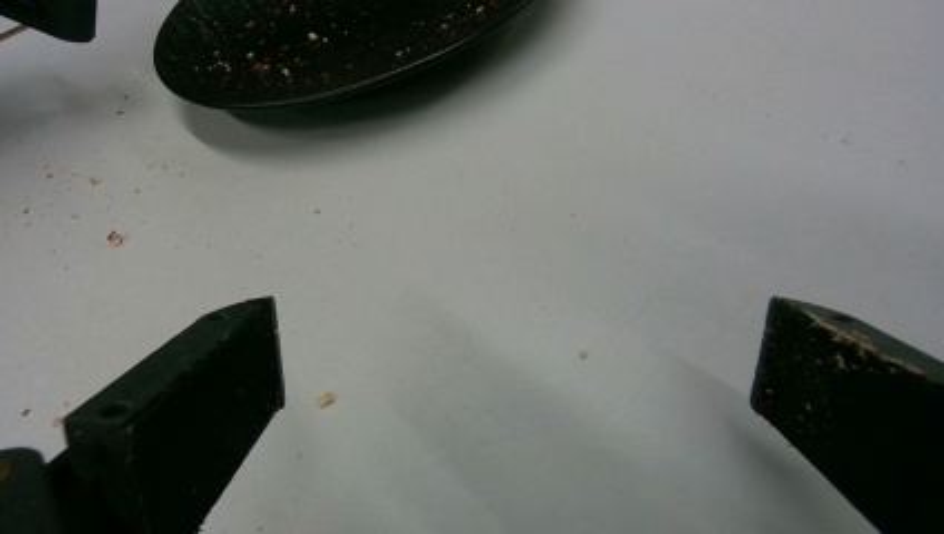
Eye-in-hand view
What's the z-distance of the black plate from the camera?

23.3 cm

